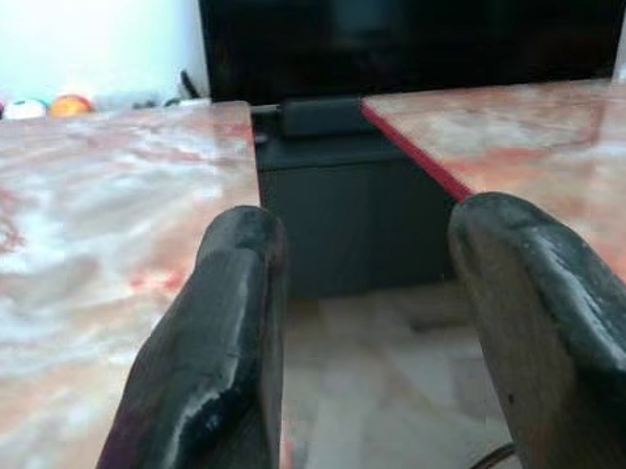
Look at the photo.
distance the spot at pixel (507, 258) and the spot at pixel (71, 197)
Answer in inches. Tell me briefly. Around 17.7 inches, point to point.
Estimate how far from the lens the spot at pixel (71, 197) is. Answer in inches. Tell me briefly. I'd estimate 18.0 inches.
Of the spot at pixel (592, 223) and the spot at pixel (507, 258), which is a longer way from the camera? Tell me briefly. The farther one is the spot at pixel (592, 223).
